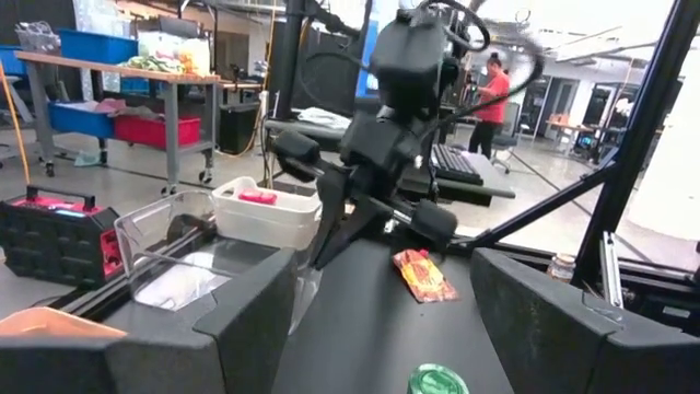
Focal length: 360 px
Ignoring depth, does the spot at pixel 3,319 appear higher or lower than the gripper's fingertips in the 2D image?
lower
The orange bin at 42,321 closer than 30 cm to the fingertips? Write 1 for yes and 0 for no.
0
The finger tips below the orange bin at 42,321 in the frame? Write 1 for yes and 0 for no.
0
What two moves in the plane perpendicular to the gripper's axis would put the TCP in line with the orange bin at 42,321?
32.1 cm to the left; 17.7 cm down
